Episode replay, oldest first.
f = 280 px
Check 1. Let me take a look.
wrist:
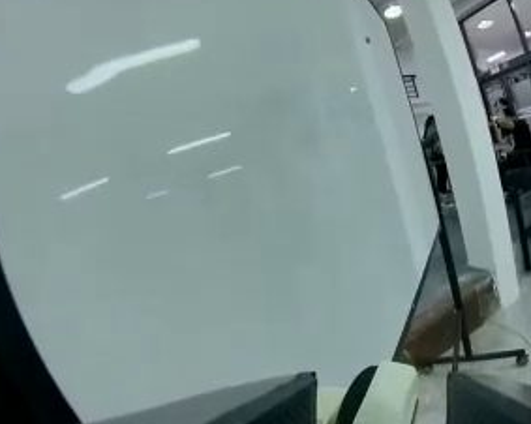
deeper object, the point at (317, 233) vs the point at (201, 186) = The point at (317, 233).
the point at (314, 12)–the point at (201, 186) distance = 40.4 cm.
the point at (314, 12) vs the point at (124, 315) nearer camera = The point at (124, 315).
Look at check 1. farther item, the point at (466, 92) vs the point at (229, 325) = The point at (466, 92).
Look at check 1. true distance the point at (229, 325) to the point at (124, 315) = 7.0 cm.
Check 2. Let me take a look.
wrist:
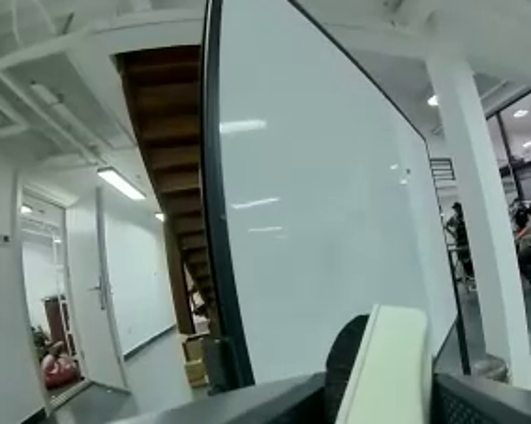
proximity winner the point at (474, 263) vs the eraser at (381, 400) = The eraser at (381, 400).
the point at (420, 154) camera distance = 108.8 cm.
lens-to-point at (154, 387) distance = 263.5 cm.
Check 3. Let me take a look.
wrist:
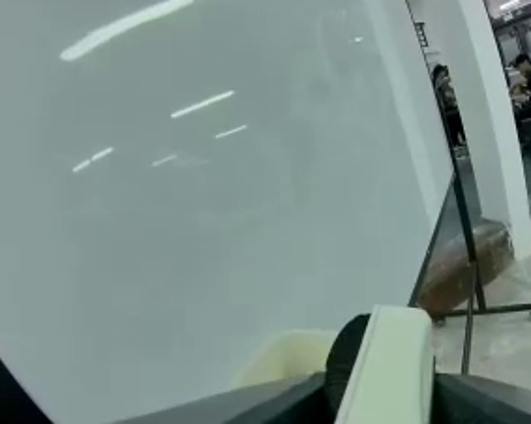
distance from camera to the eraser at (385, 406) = 6.3 cm.
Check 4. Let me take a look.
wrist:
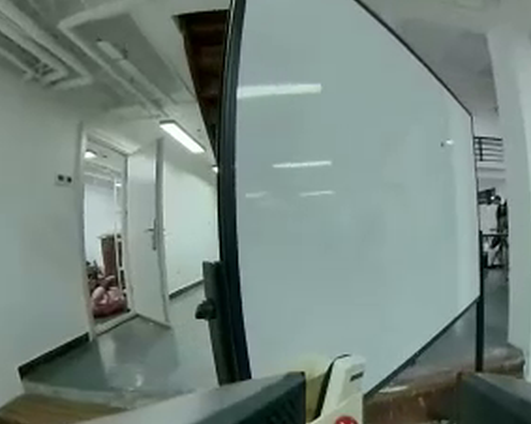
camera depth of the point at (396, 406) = 122.5 cm.
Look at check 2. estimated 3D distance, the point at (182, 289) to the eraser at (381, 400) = 337.0 cm.
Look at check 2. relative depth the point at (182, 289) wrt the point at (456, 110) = 161.2 cm.
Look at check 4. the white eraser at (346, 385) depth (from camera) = 32.1 cm.
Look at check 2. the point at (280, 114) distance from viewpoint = 43.0 cm.
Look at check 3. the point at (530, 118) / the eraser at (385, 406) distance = 221.6 cm.
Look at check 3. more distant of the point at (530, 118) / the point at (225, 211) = The point at (530, 118).
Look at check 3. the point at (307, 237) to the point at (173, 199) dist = 10.6 cm.
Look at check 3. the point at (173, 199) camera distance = 15.4 cm.
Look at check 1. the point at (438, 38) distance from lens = 129.3 cm.
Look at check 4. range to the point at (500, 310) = 191.9 cm.
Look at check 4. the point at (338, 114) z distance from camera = 51.0 cm.
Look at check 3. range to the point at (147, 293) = 13.3 cm.
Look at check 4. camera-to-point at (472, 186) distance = 99.1 cm.
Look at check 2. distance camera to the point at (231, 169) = 34.3 cm.
